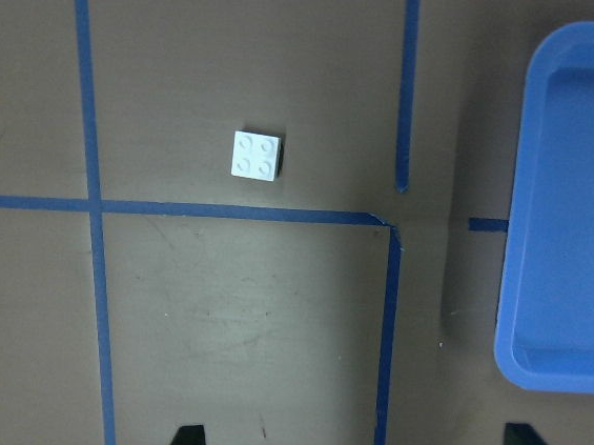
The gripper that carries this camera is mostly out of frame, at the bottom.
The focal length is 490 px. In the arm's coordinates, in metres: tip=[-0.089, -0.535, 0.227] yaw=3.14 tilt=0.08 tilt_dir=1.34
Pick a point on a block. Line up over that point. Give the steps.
Block: at (257, 152)
Where the gripper would land: (341, 267)
Offset right in the image ≈ -0.061 m
Offset up in the image ≈ 0.095 m
Image right, in the arm's axes = (cos(yaw), sin(yaw)) = (cos(3.14), sin(3.14)) = (-1.000, 0.002)
Image up, in the arm's axes = (-sin(yaw), cos(yaw)) = (-0.002, -1.000)
Move = offset right · image right + offset up · image up = -0.061 · (-1.000, 0.002) + 0.095 · (-0.002, -1.000) = (0.061, -0.095) m
New position = tip + move = (-0.089, -0.535) + (0.061, -0.095) = (-0.028, -0.630) m
Distance to move = √(0.061² + (-0.095)²) = 0.113 m
Lined up to begin with (within 0.02 m)? 0.113 ≥ 0.02, so no
